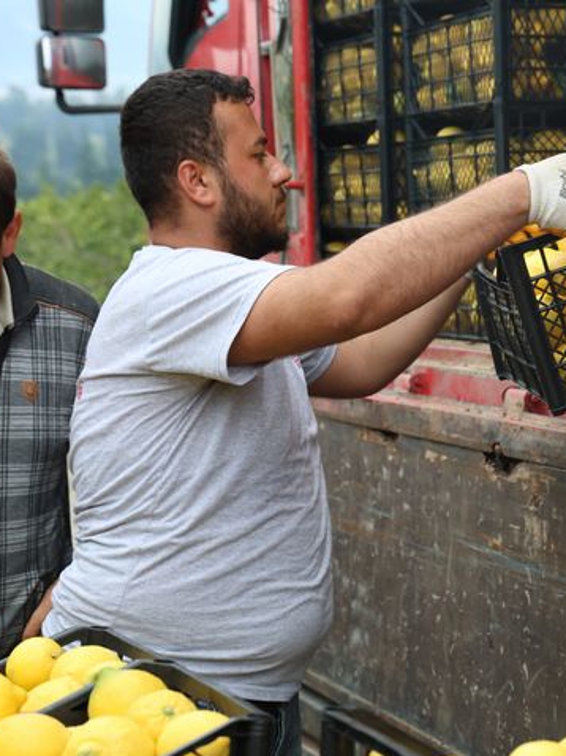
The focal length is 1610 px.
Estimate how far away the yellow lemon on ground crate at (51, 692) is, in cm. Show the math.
Opposite edges: (19, 710), (77, 680)
Actual size ~ 10.0 cm
Apparent size = sqrt((77 - 19)**2 + (710 - 680)**2) = 65 px
Depth = focal length * actual size / apparent size = 1610 * 10.0 / 65 = 247.7 cm
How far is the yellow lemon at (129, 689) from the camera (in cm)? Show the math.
Opposite edges: (90, 694), (166, 687)
Actual size ~ 11.5 cm
Apparent size = sqrt((166 - 90)**2 + (694 - 687)**2) = 76 px
Depth = focal length * actual size / apparent size = 1610 * 11.5 / 76 = 243.6 cm
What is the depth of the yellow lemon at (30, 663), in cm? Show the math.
Opposite edges: (44, 637), (19, 686)
Actual size ~ 9.2 cm
Apparent size = sqrt((44 - 19)**2 + (686 - 637)**2) = 55 px
Depth = focal length * actual size / apparent size = 1610 * 9.2 / 55 = 269.3 cm
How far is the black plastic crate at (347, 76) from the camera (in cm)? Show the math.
Opposite edges: (347, 42), (347, 123)
Actual size ~ 30.0 cm
Apparent size = 123 - 42 = 81 px
Depth = focal length * actual size / apparent size = 1610 * 30.0 / 81 = 596.3 cm
